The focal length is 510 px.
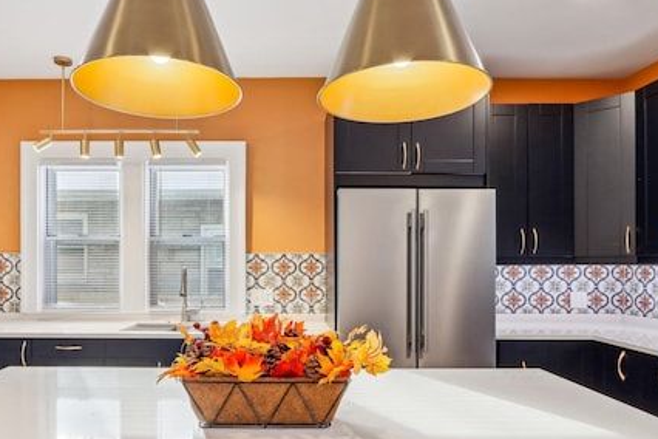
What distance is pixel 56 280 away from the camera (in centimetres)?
349

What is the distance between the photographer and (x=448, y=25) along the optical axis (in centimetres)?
111

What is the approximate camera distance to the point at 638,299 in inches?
146

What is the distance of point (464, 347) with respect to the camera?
3.06 meters

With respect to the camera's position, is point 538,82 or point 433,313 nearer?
point 433,313

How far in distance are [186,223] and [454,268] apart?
6.04 feet

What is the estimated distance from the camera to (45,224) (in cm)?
350

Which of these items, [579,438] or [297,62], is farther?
[297,62]

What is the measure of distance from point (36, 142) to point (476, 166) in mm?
2883

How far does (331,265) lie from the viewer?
327 cm

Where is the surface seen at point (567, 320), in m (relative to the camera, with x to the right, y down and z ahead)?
(1.63, 0.71, 3.69)

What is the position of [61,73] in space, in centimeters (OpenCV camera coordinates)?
(-184, -100, 344)

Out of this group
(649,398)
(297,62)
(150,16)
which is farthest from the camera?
(297,62)

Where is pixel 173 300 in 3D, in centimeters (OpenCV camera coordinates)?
(-110, 58, 353)

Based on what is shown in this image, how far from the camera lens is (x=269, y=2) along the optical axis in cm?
264

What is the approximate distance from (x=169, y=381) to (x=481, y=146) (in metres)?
2.41

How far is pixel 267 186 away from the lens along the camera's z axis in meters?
3.65

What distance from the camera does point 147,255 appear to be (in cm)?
351

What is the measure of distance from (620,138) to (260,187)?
229 centimetres

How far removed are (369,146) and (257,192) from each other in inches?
35.3

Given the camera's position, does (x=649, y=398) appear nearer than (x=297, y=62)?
Yes

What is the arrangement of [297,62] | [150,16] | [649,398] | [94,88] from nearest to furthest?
[150,16]
[94,88]
[649,398]
[297,62]

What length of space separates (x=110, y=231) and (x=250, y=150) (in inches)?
45.3
